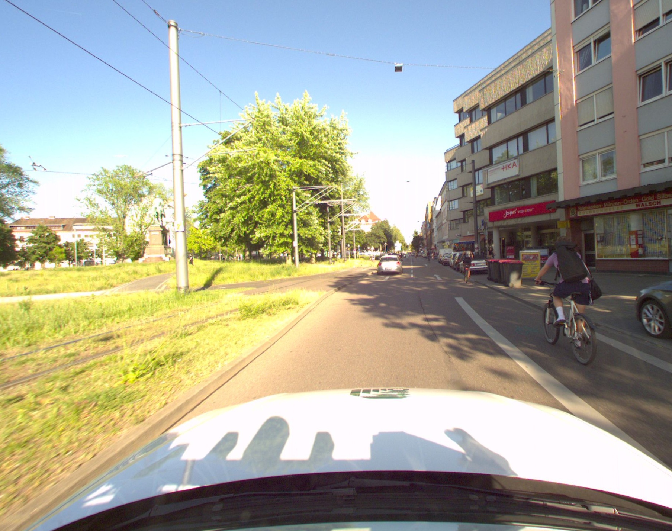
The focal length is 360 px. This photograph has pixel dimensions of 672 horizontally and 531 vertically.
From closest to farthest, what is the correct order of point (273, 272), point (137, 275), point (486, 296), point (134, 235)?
point (486, 296), point (273, 272), point (137, 275), point (134, 235)

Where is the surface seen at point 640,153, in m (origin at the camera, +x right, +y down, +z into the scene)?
(13.82, -5.00, 14.72)

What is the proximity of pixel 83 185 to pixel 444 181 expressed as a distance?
74179mm

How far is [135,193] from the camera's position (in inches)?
3251

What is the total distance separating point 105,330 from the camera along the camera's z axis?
8.87 m

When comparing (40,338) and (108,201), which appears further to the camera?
(108,201)

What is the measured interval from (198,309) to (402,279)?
38.5ft

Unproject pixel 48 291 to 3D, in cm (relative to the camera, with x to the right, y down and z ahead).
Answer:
(-1470, 128, 2059)

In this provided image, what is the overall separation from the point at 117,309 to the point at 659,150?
69.7 feet

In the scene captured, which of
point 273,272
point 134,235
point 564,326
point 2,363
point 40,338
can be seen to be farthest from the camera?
point 134,235

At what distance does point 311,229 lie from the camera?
32.6 meters

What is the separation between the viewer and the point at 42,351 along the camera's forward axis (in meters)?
6.73

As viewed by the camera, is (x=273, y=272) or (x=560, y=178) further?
(x=273, y=272)

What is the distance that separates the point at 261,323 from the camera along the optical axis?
26.3ft

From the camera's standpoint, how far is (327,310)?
10.1 m

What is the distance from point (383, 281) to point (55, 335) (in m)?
14.2

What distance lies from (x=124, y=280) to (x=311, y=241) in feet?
48.7

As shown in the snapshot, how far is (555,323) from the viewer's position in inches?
209

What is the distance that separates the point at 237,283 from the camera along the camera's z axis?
2318 centimetres

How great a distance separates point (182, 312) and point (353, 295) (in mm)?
5835

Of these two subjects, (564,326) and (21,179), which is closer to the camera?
(564,326)

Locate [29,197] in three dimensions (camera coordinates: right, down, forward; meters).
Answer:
(-46.36, -10.45, 60.58)

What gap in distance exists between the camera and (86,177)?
260 feet
